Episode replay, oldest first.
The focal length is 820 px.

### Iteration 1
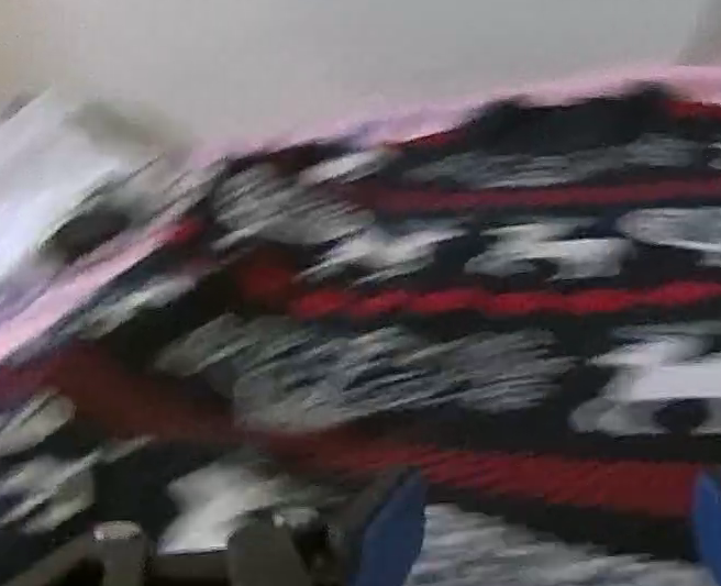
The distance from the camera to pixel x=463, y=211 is three hundred ninety-five millimetres.

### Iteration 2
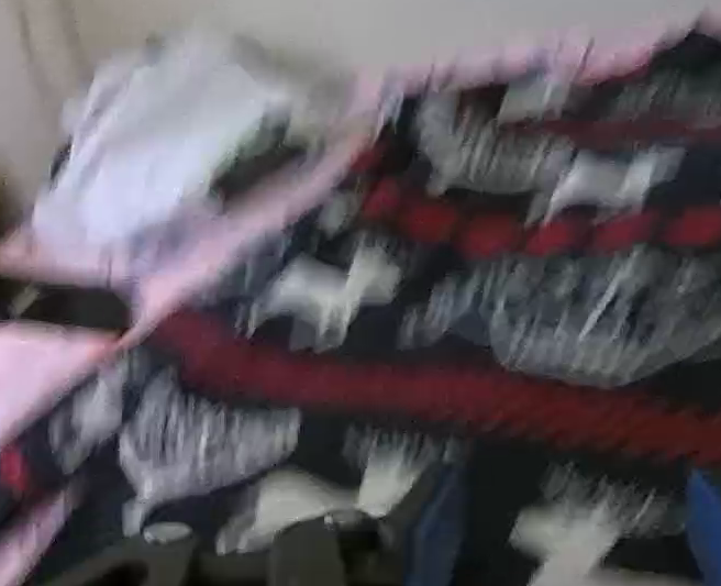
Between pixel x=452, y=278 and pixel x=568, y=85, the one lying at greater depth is pixel x=568, y=85.

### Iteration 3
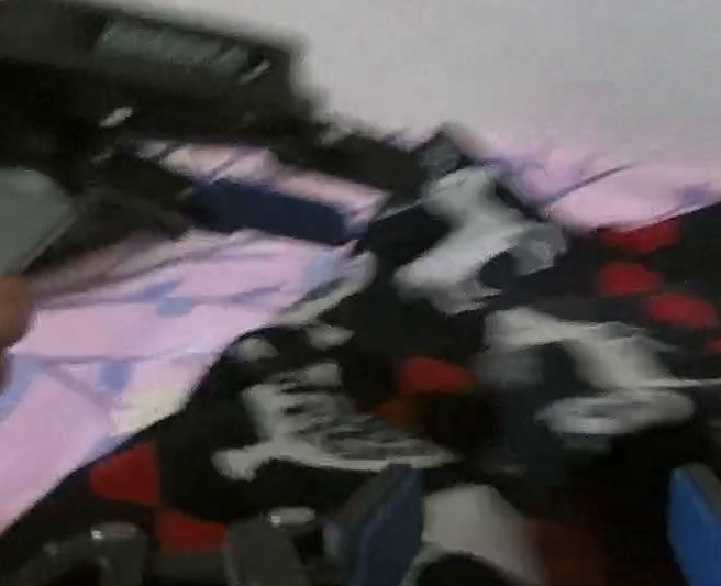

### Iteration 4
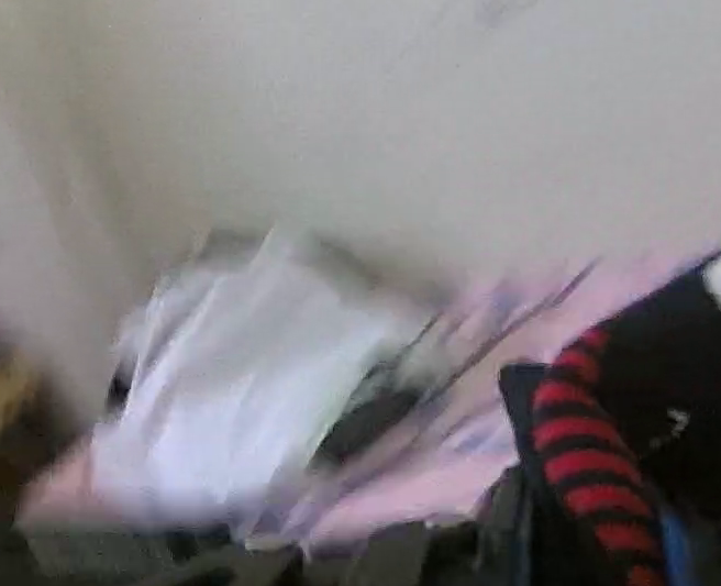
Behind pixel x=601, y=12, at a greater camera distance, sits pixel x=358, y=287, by two hundred nine millimetres.

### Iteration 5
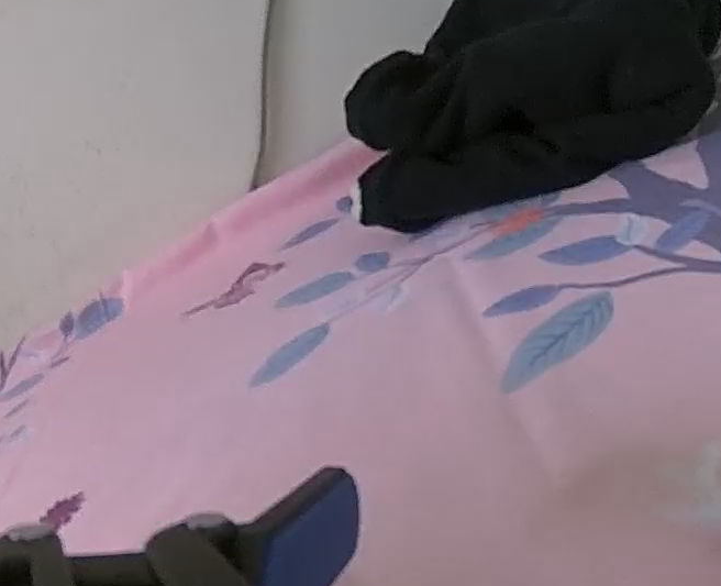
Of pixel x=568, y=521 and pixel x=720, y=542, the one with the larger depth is pixel x=568, y=521.
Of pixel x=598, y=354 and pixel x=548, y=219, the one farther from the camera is pixel x=548, y=219.
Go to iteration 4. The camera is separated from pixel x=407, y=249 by six hundred twenty-one millimetres.
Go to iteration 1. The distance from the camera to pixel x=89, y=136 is six hundred forty-five millimetres.
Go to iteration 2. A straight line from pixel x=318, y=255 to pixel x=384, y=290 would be sixty-three millimetres long.
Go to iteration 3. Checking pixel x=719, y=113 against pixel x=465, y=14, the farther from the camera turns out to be pixel x=465, y=14.
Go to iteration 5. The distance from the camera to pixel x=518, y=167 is three hundred fifty-six millimetres.
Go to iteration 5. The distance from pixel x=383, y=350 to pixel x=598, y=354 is ninety-two millimetres.
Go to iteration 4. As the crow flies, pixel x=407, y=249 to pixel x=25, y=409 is five hundred forty-five millimetres.
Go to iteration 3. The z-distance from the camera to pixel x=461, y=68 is four hundred forty-six millimetres.
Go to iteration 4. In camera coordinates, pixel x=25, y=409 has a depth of nine hundred three millimetres.
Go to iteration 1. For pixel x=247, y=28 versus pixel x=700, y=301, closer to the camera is pixel x=700, y=301.
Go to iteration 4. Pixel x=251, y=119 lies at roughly six hundred fifty-four millimetres from the camera.
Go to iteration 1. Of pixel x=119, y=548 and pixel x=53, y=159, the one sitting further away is pixel x=53, y=159.
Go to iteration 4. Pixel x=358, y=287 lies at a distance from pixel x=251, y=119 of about one hundred sixty-two millimetres.
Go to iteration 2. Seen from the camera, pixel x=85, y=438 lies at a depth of three hundred forty-four millimetres.
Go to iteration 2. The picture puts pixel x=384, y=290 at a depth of three hundred forty millimetres.
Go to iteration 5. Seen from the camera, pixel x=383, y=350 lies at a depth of two hundred ninety-five millimetres.
